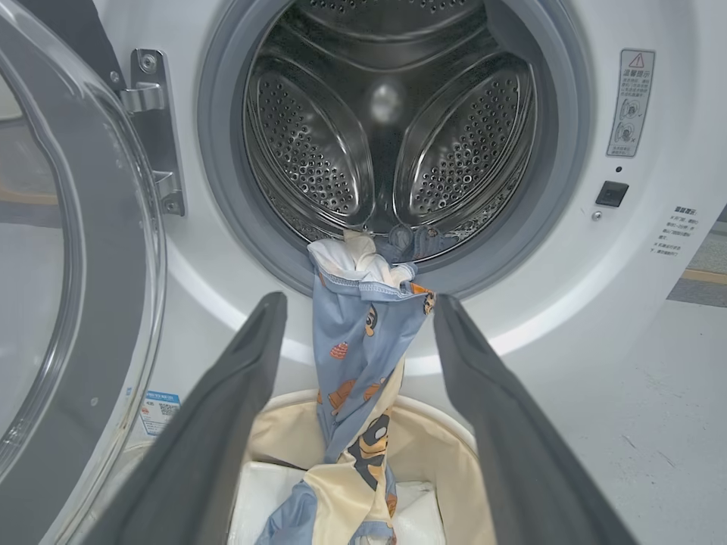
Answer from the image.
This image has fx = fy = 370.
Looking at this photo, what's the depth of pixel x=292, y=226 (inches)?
About 16.2 in
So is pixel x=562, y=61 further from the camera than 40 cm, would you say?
No
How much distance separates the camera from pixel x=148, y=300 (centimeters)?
About 21.7 cm
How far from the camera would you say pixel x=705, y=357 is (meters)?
About 0.909 m
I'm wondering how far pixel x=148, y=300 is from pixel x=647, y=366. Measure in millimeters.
About 1044 mm
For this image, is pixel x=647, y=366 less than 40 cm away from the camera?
No
